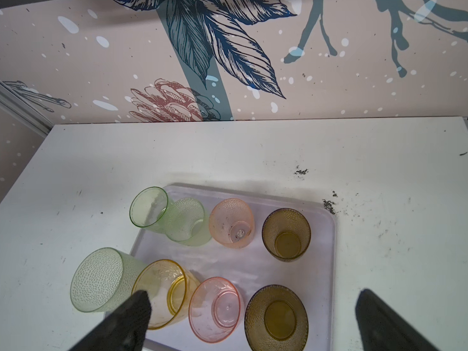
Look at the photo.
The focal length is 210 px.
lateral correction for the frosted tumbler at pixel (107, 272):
left
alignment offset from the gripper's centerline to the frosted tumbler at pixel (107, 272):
left by 205 mm; down by 162 mm
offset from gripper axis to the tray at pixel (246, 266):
left by 9 mm; down by 220 mm
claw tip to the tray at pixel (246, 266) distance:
309 mm
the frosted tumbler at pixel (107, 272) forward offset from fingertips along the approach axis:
154 mm
